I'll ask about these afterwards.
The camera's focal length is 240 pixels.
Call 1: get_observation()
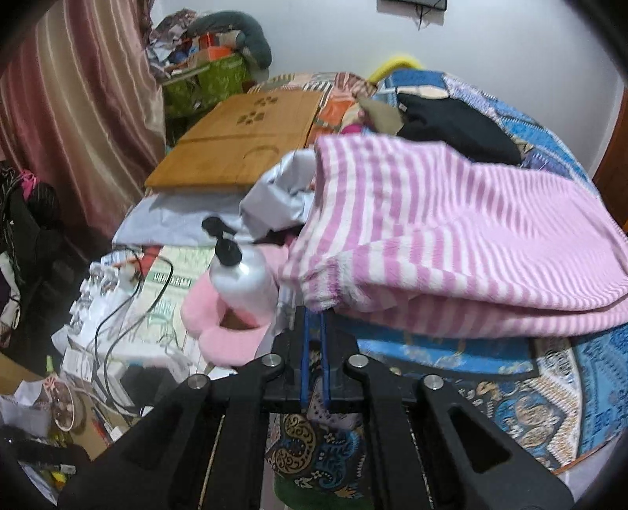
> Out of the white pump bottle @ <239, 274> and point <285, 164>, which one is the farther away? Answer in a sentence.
Of the white pump bottle @ <239, 274> and point <285, 164>, the camera is farther from point <285, 164>.
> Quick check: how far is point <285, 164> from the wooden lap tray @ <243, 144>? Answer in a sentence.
Point <285, 164> and the wooden lap tray @ <243, 144> are 0.191 m apart.
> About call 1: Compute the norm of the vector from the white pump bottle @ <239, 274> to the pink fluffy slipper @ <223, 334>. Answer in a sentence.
The distance from the white pump bottle @ <239, 274> to the pink fluffy slipper @ <223, 334> is 0.115 m.
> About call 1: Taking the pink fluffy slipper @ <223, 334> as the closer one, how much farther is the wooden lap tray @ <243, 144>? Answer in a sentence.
From the camera, the wooden lap tray @ <243, 144> is more distant than the pink fluffy slipper @ <223, 334> by 0.147 m.
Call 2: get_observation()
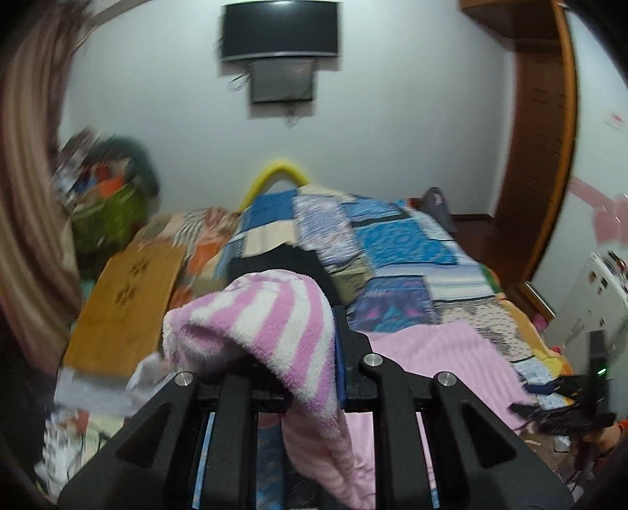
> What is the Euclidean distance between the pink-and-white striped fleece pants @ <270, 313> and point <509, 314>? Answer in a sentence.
The straight-line distance between the pink-and-white striped fleece pants @ <270, 313> and point <509, 314> is 0.626 m.
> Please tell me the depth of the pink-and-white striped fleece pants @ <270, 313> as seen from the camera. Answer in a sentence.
Relative to the camera, the pink-and-white striped fleece pants @ <270, 313> sits at a depth of 0.077 m.
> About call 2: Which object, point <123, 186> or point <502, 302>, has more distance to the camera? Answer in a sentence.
Given point <123, 186> and point <502, 302>, the farther one from the lens is point <123, 186>.
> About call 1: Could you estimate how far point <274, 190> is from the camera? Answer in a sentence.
The range from the camera to point <274, 190> is 0.328 m.
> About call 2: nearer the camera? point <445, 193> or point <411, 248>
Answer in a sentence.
Checking point <445, 193> against point <411, 248>, the one with less depth is point <411, 248>.
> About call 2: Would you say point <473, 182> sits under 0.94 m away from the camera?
Nope
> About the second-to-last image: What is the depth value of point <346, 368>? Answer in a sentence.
Along the camera's viewing axis, point <346, 368> is 0.074 m out.
